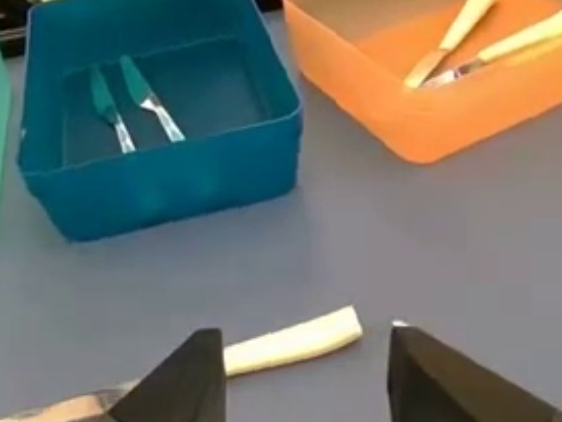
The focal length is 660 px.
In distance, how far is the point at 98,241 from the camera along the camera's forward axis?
0.444 meters

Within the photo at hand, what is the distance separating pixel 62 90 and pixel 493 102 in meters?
0.357

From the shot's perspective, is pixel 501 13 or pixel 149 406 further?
pixel 501 13

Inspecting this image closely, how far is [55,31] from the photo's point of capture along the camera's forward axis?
581 millimetres

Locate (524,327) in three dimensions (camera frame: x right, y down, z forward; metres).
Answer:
(0.130, 0.063, 0.362)

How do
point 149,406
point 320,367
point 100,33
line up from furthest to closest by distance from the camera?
point 100,33
point 320,367
point 149,406

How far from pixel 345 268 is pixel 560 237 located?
13.0 centimetres

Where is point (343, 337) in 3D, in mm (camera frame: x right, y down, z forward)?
(33, 68, 355)

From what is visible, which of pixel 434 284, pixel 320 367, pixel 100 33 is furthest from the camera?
pixel 100 33

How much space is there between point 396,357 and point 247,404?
25.7 centimetres

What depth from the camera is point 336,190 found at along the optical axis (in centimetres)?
45.9

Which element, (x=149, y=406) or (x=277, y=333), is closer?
(x=149, y=406)

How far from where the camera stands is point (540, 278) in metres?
0.386

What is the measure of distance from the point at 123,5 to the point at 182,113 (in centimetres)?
12.2

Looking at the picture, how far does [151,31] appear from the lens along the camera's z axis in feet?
1.993

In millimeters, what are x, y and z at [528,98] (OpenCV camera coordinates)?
(172, -77, 482)

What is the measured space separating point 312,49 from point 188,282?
8.81 inches

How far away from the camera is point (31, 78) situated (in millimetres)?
496

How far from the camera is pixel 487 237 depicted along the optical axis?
16.27 inches

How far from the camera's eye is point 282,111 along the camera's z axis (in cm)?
48.8

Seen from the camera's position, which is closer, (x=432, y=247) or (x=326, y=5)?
(x=432, y=247)

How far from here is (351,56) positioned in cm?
47.1

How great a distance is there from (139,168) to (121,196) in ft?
0.087
